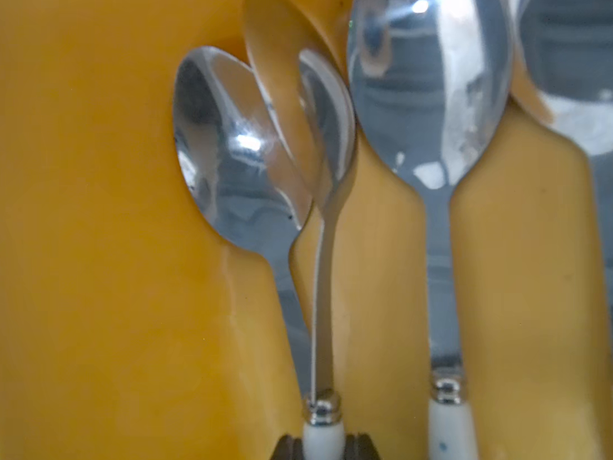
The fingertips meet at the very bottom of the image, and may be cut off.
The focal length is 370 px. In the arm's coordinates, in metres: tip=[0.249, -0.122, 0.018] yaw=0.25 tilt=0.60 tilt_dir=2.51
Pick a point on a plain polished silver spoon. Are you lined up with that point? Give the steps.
Plain polished silver spoon: at (242, 178)
Spot straight below the gripper: (341, 425)
Offset right in the image: about -0.020 m
Offset up in the image: about 0.065 m
Image right, in the arm's axes = (cos(yaw), sin(yaw)) = (cos(0.25), sin(0.25)) = (0.969, 0.247)
Image up, in the arm's axes = (-sin(yaw), cos(yaw)) = (-0.247, 0.969)
Move = offset right * image right + offset up * image up = -0.020 * (0.969, 0.247) + 0.065 * (-0.247, 0.969) = (-0.035, 0.058) m
Target = tip + move = (0.249, -0.122) + (-0.035, 0.058) = (0.214, -0.064) m
Distance to move = sqrt((-0.035)^2 + 0.058^2) = 0.068 m
Lined up (within 0.02 m)? 0.068 >= 0.02, so no
